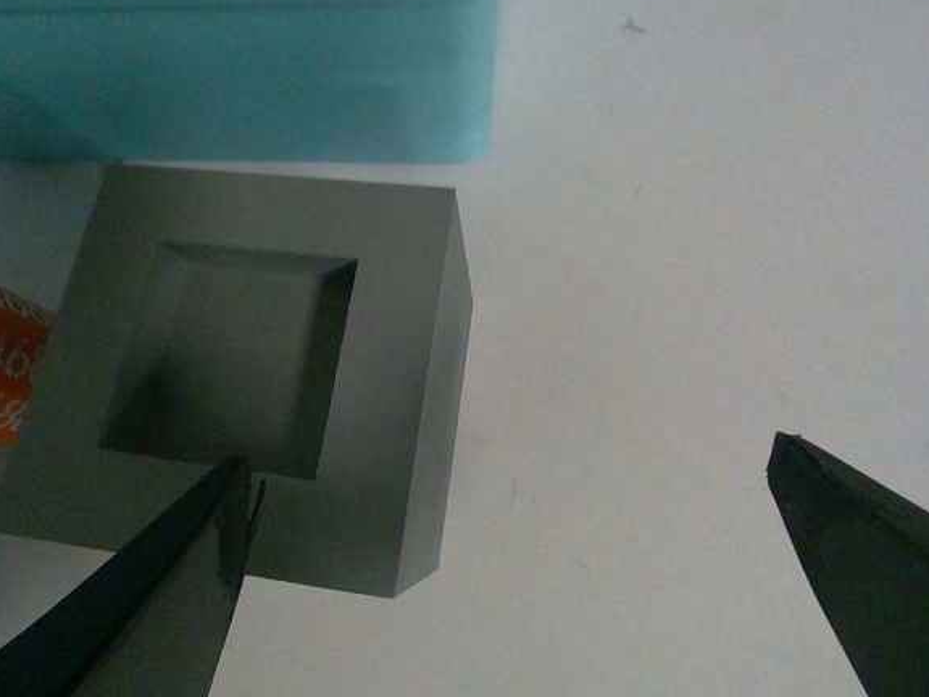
### how far ahead along the gripper direction is the square cube at (x=265, y=350)
(in m)
0.052 m.

### Which way should the end effector shift to line up with the square cube at (x=265, y=350), left or right?
Left.

